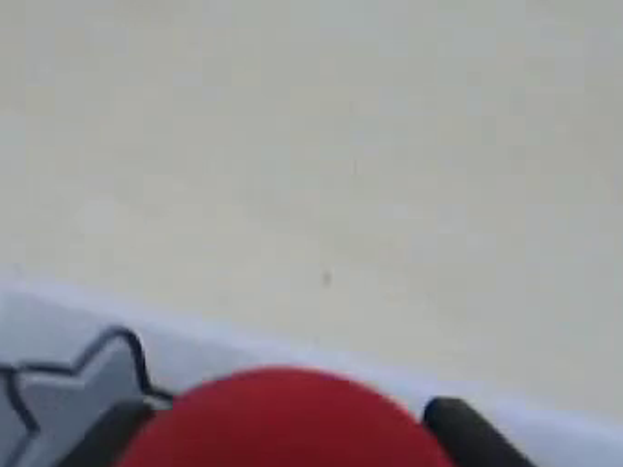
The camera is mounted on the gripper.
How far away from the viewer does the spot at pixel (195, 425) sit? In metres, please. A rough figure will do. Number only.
0.08
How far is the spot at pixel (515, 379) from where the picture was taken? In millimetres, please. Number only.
178
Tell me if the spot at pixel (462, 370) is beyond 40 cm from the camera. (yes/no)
No
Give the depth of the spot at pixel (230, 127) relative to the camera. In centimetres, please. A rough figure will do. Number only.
20
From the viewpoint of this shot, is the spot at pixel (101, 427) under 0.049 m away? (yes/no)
No
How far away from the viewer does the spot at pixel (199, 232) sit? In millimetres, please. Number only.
192
